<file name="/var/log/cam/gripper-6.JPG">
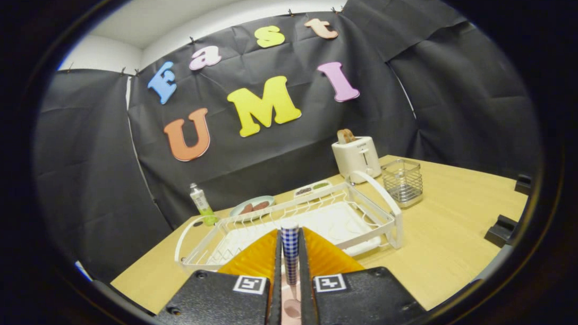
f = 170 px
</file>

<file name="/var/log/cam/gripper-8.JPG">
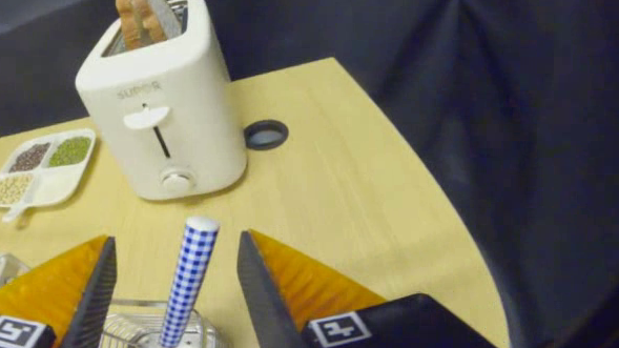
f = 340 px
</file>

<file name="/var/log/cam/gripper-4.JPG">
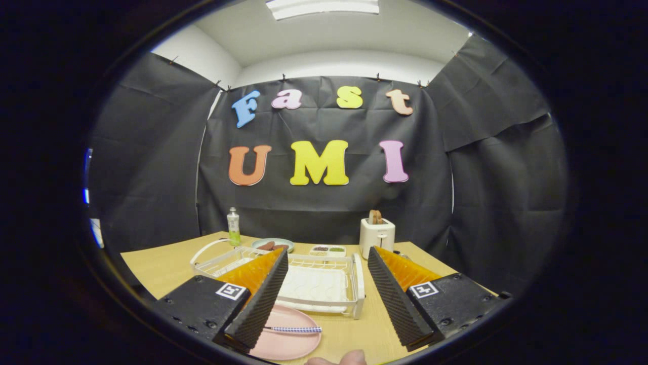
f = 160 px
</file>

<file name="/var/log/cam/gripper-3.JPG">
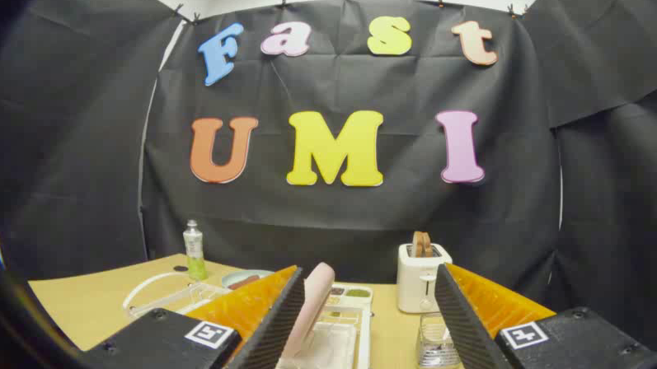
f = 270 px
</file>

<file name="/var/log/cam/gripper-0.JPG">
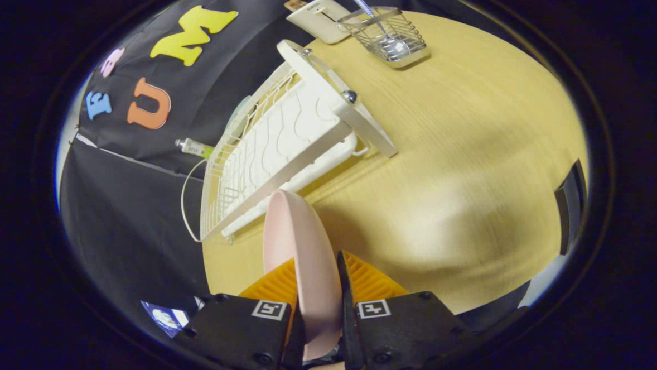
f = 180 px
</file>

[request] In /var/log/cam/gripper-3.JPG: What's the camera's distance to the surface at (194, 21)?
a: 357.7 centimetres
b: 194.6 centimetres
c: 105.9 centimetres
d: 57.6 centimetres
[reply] c
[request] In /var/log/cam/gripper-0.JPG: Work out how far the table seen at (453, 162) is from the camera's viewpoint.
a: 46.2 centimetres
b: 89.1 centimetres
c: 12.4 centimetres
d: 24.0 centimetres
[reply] c
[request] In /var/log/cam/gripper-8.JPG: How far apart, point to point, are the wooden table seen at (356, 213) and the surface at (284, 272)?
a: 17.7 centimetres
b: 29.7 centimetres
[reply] a
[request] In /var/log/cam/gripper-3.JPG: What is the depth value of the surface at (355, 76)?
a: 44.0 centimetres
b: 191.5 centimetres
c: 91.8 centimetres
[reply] c
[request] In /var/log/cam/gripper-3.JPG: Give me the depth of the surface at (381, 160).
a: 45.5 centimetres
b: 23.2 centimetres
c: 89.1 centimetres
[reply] c
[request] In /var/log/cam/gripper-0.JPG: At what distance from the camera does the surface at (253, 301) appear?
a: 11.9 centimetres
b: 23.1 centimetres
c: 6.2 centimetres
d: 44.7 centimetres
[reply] c
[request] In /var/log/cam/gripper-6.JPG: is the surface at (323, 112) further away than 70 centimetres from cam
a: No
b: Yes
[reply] b
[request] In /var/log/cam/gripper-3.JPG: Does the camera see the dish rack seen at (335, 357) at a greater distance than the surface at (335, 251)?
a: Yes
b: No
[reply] b
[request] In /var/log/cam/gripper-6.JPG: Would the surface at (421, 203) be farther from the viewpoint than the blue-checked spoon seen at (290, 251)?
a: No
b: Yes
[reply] b
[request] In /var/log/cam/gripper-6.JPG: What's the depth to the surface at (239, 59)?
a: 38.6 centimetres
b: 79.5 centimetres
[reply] b
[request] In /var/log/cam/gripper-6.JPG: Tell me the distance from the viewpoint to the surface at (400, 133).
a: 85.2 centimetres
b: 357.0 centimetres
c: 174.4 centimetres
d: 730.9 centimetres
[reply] a
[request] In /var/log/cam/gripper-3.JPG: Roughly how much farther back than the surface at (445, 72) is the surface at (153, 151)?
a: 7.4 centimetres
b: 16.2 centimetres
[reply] b
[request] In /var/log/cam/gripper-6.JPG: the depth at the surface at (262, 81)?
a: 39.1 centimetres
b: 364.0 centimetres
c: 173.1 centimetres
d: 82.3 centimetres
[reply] d
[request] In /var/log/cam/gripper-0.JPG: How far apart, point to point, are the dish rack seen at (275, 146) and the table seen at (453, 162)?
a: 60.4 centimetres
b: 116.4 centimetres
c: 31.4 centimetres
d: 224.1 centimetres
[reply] c
